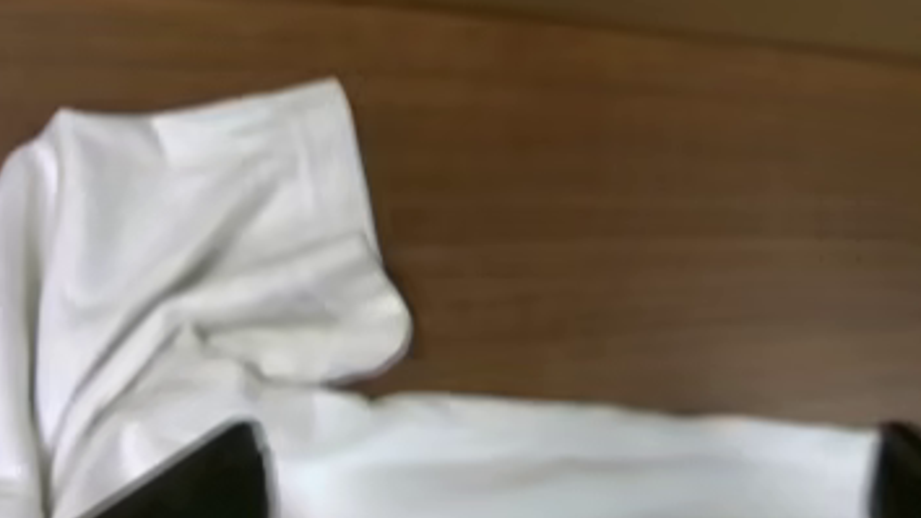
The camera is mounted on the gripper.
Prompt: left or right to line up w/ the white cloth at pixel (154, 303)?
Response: left

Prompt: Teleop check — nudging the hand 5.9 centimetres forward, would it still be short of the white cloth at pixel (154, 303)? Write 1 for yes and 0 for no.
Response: 1

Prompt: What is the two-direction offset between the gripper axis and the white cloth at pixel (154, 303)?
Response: 12.4 centimetres left and 7.4 centimetres down

